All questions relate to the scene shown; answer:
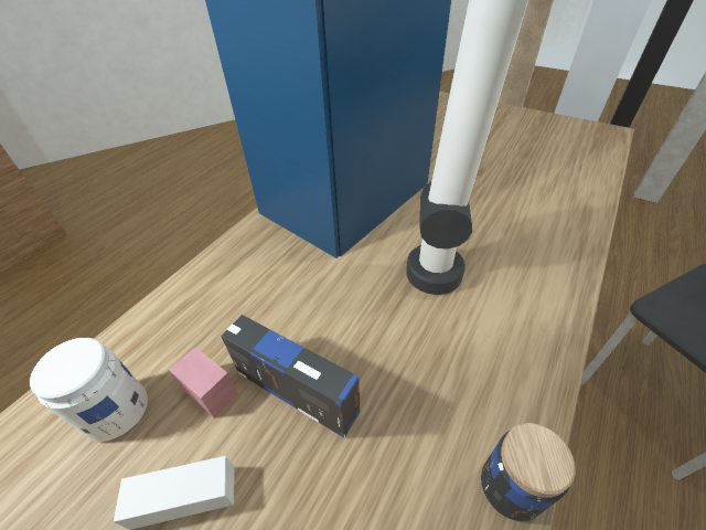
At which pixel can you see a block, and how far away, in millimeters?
(174, 493), 409 millimeters

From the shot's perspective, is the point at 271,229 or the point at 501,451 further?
the point at 271,229

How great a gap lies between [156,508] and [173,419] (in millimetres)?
121

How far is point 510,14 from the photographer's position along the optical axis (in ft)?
1.21

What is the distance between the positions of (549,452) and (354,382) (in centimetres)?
20.2

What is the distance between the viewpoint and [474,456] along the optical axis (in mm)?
463

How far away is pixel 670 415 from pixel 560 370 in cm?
130.1

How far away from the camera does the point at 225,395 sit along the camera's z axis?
0.50 meters

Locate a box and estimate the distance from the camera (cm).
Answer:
(295,374), 44.0 cm

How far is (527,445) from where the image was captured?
37.4cm

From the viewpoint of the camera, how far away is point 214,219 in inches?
90.54

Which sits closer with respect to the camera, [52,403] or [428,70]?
[52,403]

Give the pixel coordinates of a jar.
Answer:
(527, 472)

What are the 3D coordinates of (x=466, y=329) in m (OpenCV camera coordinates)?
(0.173, 0.099, 0.590)

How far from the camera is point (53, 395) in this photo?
40.3cm

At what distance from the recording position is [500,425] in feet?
1.60

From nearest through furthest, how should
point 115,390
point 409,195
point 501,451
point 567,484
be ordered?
1. point 567,484
2. point 501,451
3. point 115,390
4. point 409,195

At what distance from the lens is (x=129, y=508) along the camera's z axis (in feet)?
1.31

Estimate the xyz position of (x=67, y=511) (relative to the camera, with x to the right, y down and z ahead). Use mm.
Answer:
(-321, 277, 434)

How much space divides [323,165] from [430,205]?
6.69 inches
